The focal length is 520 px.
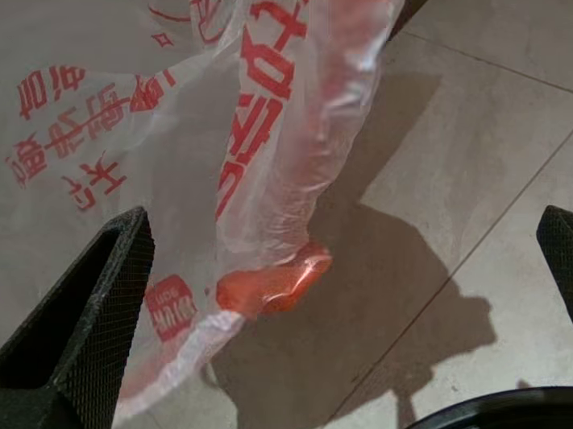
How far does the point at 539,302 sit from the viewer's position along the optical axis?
0.511 meters

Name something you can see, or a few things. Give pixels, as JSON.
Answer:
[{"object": "red lettering", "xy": [260, 72]}]

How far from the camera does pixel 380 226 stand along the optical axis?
0.641 meters

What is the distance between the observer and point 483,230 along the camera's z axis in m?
0.579

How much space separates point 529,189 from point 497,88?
17.0 cm

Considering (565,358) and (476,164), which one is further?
(476,164)

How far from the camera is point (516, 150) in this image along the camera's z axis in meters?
0.620

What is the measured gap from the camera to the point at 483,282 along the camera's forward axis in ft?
1.793

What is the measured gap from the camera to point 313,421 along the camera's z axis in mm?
547

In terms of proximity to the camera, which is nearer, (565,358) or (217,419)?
(565,358)

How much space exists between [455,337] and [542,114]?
303 millimetres

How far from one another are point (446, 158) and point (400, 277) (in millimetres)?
169

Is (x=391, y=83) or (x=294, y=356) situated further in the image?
(x=391, y=83)

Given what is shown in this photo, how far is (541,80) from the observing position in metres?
0.661

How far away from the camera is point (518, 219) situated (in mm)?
570

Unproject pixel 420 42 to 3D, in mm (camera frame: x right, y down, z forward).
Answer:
(200, -259, 791)

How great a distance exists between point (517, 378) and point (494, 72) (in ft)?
1.360

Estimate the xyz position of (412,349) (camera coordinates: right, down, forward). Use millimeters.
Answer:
(132, 143, 541)
